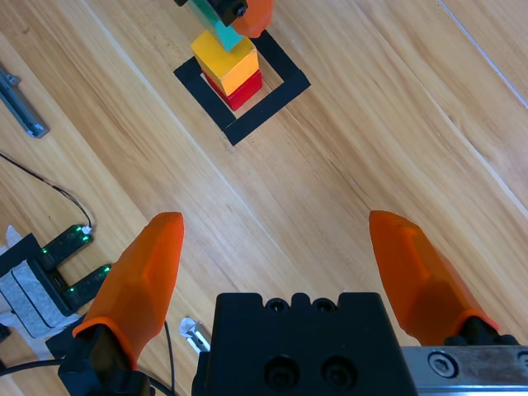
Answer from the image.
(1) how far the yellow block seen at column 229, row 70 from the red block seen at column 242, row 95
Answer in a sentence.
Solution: The distance from the yellow block seen at column 229, row 70 to the red block seen at column 242, row 95 is 6.2 centimeters.
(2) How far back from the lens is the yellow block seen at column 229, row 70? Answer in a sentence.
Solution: The yellow block seen at column 229, row 70 lies at roughly 24.9 centimeters from the camera.
